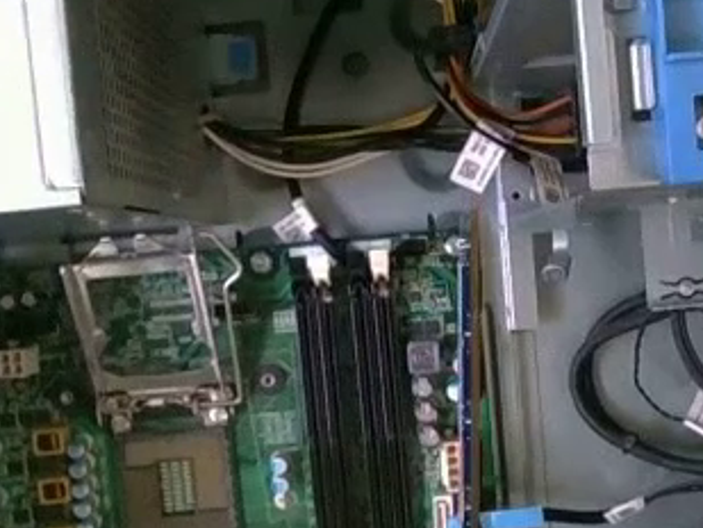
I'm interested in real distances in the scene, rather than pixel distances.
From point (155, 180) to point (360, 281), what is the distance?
0.308 feet

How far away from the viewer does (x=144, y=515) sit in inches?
13.09

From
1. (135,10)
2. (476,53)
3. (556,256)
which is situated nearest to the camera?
(135,10)

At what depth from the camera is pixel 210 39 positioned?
34.1 centimetres

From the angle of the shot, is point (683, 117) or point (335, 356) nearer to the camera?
point (683, 117)

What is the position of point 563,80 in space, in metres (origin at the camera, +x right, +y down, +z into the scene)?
(0.070, -0.061, 0.296)

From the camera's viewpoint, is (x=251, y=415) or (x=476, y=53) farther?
(x=251, y=415)

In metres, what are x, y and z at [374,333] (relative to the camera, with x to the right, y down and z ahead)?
(0.009, 0.025, 0.324)

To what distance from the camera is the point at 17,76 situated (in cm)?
19.2

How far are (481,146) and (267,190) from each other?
86 mm

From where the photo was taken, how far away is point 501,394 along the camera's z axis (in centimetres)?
33.8

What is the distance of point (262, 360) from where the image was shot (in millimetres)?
333

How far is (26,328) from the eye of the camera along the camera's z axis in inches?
13.24

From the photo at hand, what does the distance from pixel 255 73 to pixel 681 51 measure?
0.194 meters

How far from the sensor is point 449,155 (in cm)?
33.8

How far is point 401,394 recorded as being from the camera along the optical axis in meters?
0.325

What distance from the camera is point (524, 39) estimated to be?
0.239 m

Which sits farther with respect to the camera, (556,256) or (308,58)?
(308,58)

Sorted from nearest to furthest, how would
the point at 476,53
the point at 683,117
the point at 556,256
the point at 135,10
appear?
the point at 683,117, the point at 135,10, the point at 476,53, the point at 556,256

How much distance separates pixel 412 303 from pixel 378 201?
0.135 feet

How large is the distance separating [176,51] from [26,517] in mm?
180

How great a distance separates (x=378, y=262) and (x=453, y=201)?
0.044m

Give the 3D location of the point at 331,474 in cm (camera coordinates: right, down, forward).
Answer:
(-0.7, 7.7, 32.7)
